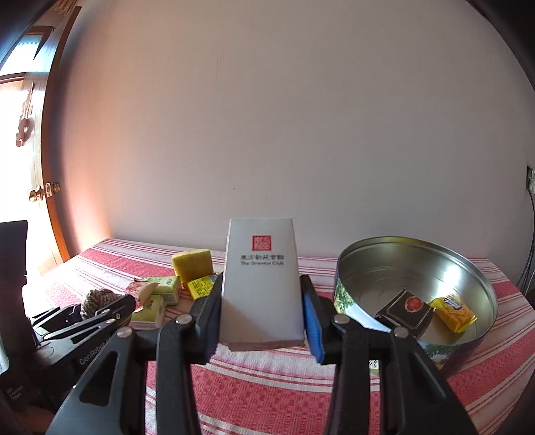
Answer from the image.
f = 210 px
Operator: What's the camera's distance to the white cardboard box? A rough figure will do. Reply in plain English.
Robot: The white cardboard box sits 4 inches from the camera.
